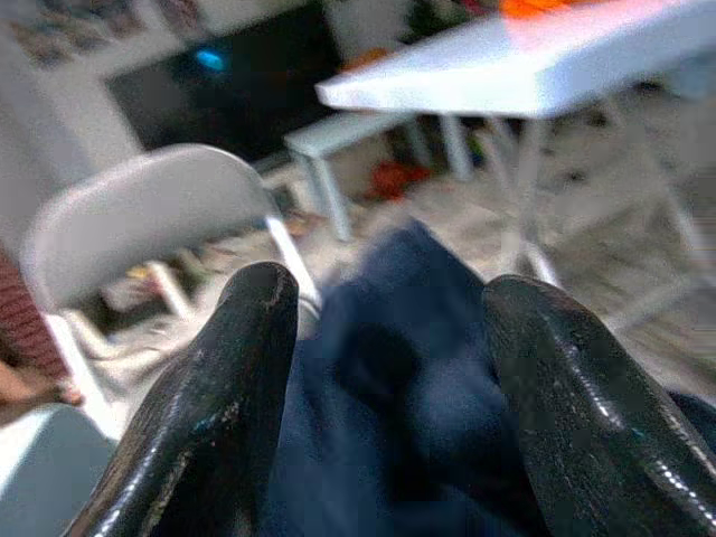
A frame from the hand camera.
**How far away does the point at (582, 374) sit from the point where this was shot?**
65 mm

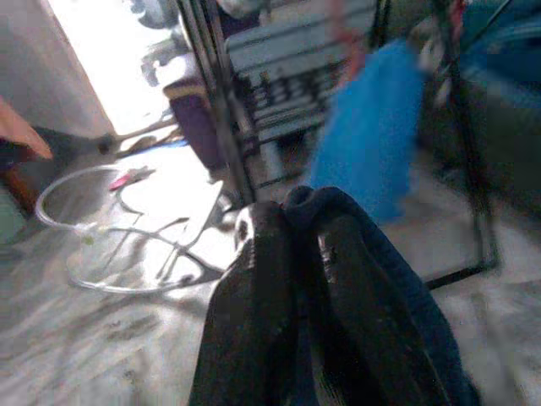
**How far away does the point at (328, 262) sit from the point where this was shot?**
66 mm

